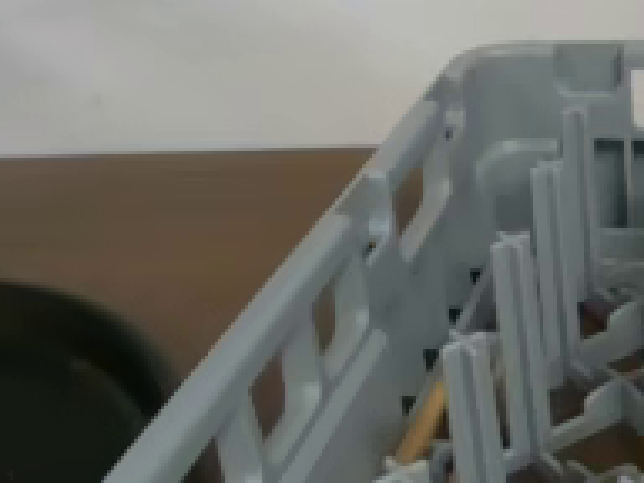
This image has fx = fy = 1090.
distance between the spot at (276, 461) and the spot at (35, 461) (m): 0.16
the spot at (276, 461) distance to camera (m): 0.30
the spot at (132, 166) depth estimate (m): 0.69
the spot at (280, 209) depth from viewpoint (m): 0.61
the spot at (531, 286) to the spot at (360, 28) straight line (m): 0.32
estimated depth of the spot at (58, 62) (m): 0.70
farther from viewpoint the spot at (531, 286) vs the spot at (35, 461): spot at (35, 461)
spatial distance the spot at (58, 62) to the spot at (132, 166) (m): 0.07
